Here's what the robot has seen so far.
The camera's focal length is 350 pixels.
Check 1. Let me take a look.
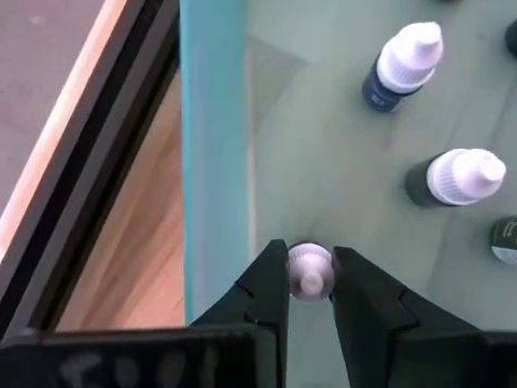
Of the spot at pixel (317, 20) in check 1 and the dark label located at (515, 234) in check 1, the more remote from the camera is the spot at pixel (317, 20) in check 1.
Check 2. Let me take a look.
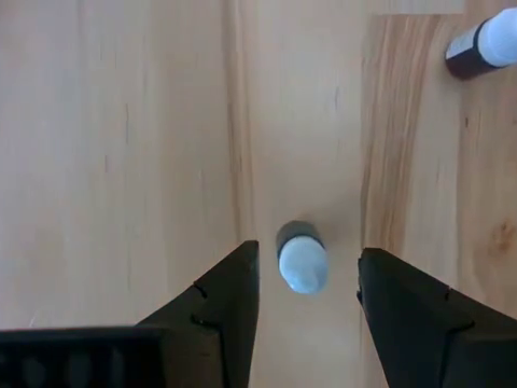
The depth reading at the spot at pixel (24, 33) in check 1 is 89.4 cm.
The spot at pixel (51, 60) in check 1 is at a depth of 87.9 cm.
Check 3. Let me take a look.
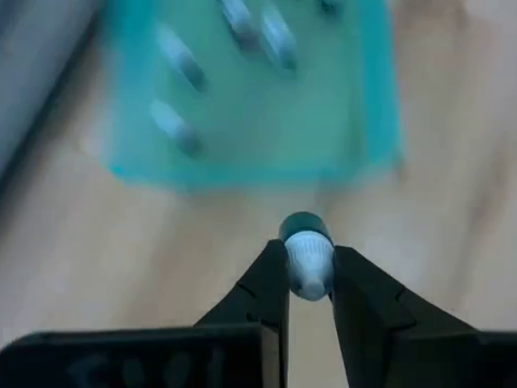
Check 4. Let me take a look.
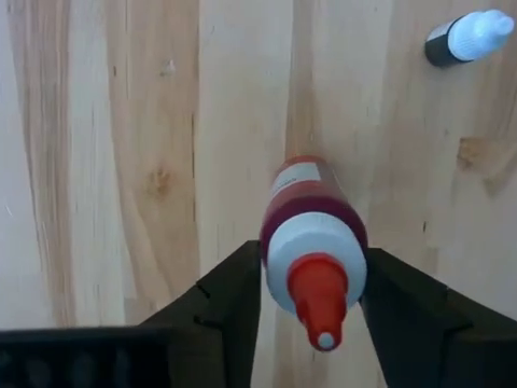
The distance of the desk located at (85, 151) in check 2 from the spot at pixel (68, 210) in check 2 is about 2.7 cm.
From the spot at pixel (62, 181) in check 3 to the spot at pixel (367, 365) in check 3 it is 29.0 cm.
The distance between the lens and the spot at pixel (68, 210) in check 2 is 15.5 cm.
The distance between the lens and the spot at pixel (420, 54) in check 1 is 10.3 cm.
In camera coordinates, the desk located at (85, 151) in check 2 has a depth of 15.2 cm.
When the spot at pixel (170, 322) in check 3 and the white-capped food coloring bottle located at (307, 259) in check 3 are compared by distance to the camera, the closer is the white-capped food coloring bottle located at (307, 259) in check 3.
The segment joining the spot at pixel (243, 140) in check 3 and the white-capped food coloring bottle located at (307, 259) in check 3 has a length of 19.4 cm.
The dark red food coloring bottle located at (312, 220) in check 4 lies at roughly 9.2 cm from the camera.
